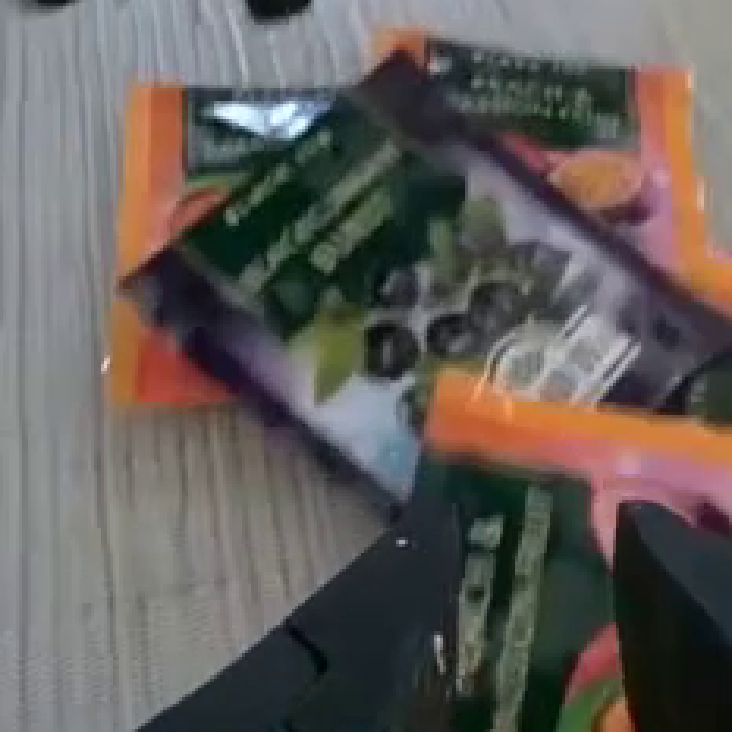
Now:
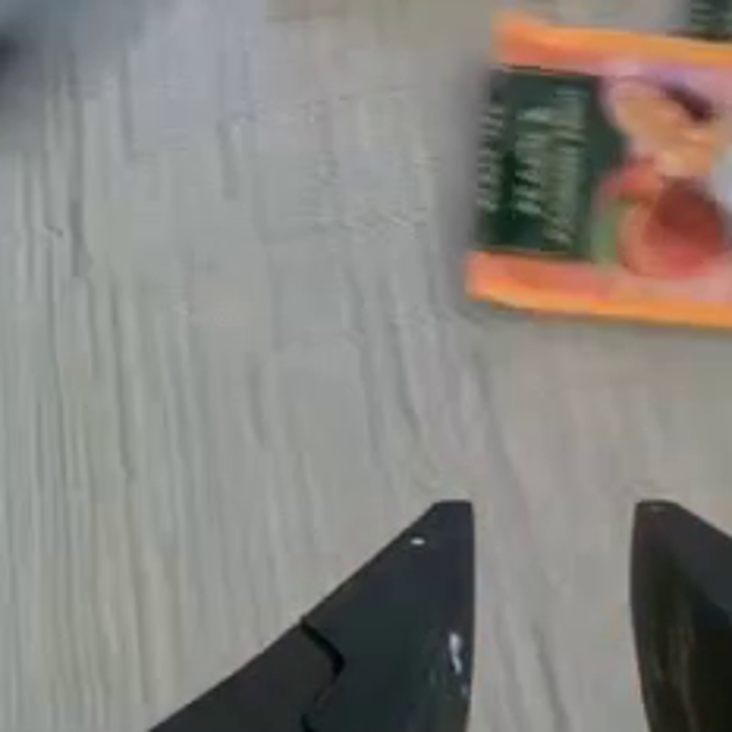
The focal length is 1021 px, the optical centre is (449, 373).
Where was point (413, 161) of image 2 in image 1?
hidden
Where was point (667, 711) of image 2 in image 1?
on the gripper
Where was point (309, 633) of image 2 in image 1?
on the gripper
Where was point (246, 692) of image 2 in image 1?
on the gripper
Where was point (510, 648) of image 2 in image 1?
out of view
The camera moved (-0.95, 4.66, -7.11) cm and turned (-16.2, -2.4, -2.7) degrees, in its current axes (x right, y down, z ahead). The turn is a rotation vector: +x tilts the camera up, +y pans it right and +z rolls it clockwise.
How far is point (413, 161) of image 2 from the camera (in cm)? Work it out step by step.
Same point in image 1: hidden, so can't triangulate
Estimated depth ≈ 21.0 cm
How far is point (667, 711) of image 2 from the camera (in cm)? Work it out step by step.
Same point in image 1: it moves with the camera, so can't triangulate
Estimated depth ≈ 8.6 cm
